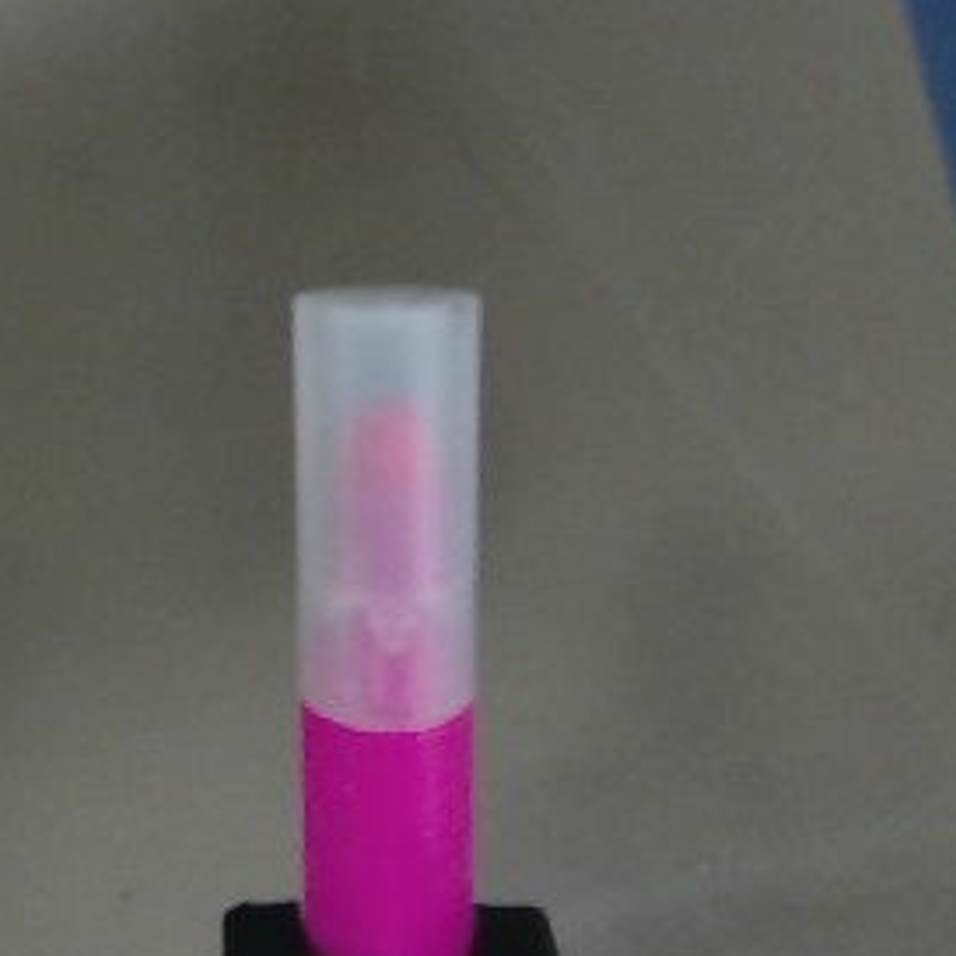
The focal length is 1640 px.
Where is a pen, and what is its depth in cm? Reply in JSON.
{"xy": [383, 355], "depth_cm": 14.2}
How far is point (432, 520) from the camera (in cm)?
14.4
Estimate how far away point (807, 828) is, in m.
0.23
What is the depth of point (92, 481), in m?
0.21
